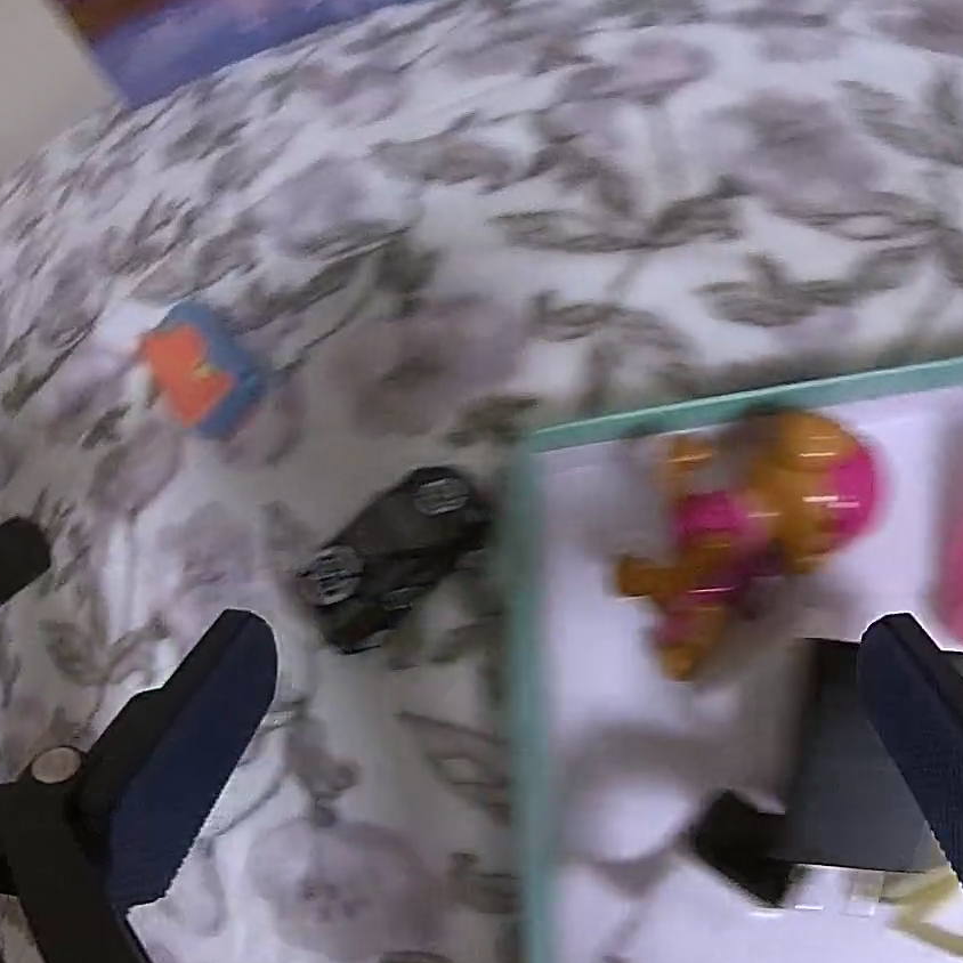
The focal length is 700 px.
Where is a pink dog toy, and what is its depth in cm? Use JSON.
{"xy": [759, 520], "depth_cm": 17.1}
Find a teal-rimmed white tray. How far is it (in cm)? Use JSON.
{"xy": [518, 633], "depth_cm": 18.5}
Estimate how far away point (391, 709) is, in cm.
21.3
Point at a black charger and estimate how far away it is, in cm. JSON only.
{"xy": [851, 758], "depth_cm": 12.4}
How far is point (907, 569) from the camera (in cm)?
18.4
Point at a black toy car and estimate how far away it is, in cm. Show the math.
Location: (397, 560)
Edge pixels: (357, 513), (430, 594)
Apparent size = sqrt((430 - 357)^2 + (594 - 513)^2) = 109 px
Physical size: about 3.5 cm
Depth = focal length * physical size / apparent size = 700 * 3.5 / 109 = 22.5 cm
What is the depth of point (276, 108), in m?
0.359
